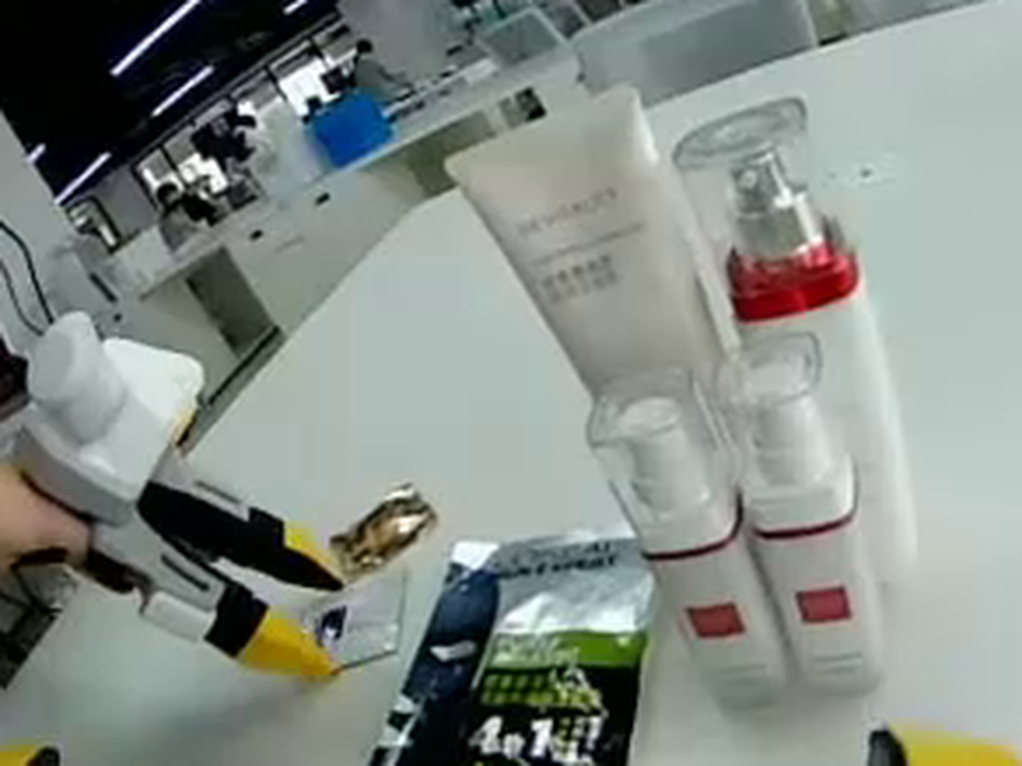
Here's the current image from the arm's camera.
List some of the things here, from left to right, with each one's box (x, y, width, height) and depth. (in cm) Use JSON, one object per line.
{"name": "blue plastic object", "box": [308, 91, 88, 77], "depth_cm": 280.8}
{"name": "gold foil wrapper", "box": [329, 486, 109, 95], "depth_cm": 43.3}
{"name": "white squeeze tube", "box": [448, 87, 273, 305], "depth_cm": 19.5}
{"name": "white squeeze tube", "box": [588, 371, 203, 332], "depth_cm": 17.3}
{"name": "white red pump bottle", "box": [676, 98, 241, 490], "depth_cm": 17.5}
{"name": "white squeeze tube", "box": [718, 332, 168, 361], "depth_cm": 16.6}

